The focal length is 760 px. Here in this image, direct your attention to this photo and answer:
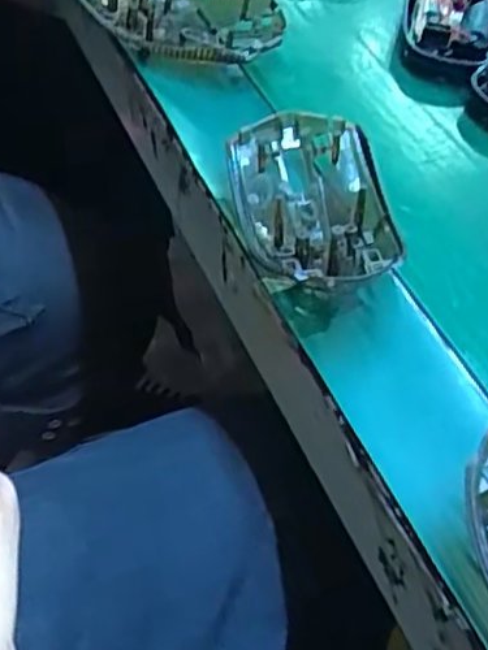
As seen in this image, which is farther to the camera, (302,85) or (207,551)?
(302,85)

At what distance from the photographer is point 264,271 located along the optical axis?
30.6 centimetres

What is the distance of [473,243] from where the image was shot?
0.332 m

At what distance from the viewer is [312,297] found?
0.987ft

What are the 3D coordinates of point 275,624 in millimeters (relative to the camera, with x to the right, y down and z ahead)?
(13, 127, 314)

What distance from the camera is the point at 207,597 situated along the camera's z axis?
0.984 ft

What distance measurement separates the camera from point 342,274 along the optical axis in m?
0.308

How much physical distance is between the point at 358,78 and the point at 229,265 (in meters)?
0.127

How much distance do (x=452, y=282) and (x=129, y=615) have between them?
0.187 m

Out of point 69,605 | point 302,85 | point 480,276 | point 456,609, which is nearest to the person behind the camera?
point 456,609

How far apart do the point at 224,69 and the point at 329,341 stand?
17.4cm

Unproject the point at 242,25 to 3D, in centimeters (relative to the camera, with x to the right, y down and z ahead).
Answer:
(-0.1, -15.6, 41.2)

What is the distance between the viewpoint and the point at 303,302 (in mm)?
301

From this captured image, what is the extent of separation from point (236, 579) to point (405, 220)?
169 millimetres

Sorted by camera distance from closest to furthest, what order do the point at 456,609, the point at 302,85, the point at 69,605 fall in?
1. the point at 456,609
2. the point at 69,605
3. the point at 302,85

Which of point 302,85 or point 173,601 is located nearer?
point 173,601

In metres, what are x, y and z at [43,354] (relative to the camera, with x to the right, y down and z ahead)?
(-0.144, 0.021, 0.542)

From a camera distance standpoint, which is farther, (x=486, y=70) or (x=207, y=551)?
(x=486, y=70)

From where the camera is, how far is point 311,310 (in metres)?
0.299

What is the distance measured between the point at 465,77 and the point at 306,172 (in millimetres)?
117

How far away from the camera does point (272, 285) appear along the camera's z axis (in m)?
0.302

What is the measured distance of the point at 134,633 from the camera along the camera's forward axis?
0.290 meters

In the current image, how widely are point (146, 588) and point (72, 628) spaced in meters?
0.032
